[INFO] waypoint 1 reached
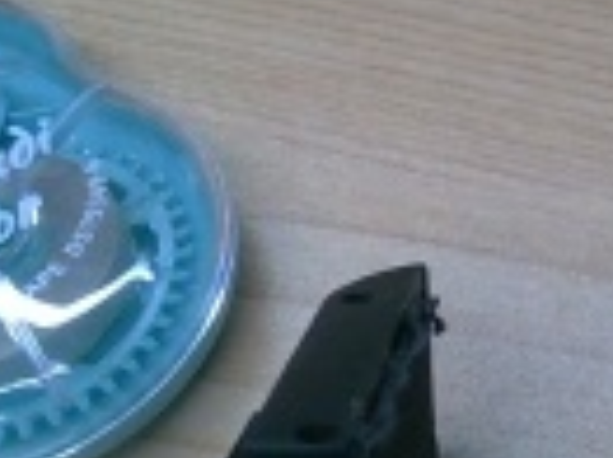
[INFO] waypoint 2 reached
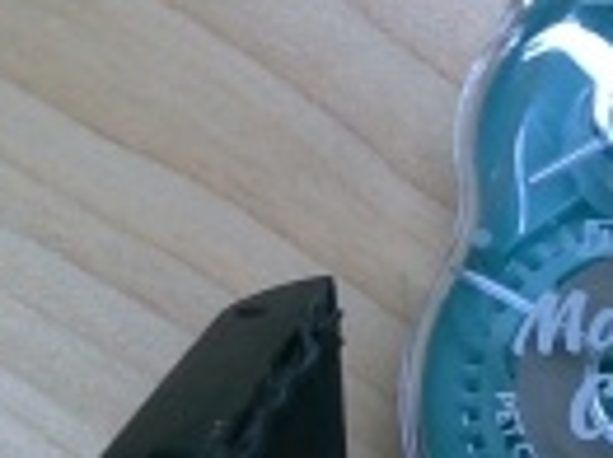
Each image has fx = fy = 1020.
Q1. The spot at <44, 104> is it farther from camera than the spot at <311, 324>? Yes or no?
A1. yes

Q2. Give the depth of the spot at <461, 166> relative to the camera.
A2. about 9 centimetres

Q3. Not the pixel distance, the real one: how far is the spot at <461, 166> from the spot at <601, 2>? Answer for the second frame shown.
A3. about 2 centimetres

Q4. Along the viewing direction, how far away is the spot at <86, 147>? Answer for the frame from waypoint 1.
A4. about 13 centimetres

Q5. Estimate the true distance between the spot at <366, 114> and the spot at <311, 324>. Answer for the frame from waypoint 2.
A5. about 4 centimetres

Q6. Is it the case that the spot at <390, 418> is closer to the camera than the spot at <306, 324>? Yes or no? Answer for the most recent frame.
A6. no

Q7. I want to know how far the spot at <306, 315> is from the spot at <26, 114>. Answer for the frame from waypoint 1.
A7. about 4 centimetres

